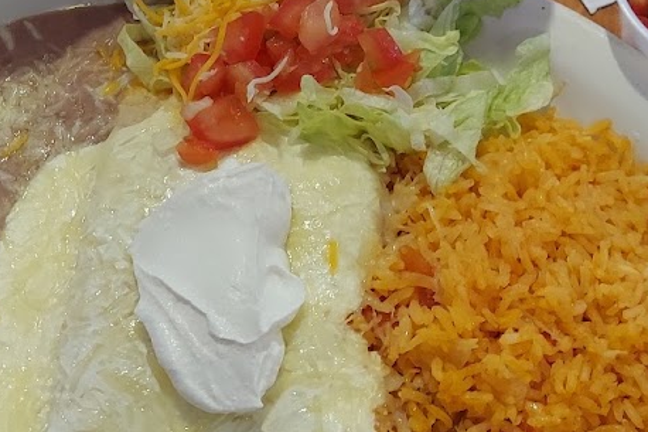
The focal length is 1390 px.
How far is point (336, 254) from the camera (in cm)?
38.1
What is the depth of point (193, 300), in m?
0.357
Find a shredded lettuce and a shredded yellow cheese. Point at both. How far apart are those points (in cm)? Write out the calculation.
Shredded lettuce: pixel (394, 112), depth ≈ 39.8 cm
Shredded yellow cheese: pixel (208, 14), depth ≈ 40.5 cm
Gap in the image plane ≈ 6.1 cm
Depth gap = 40.5 - 39.8 = 0.7 cm
Total distance = √(gap in the image plane² + depth gap²) = √(6.1² + 0.7²) = 6.1 cm
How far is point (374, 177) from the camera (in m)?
0.399
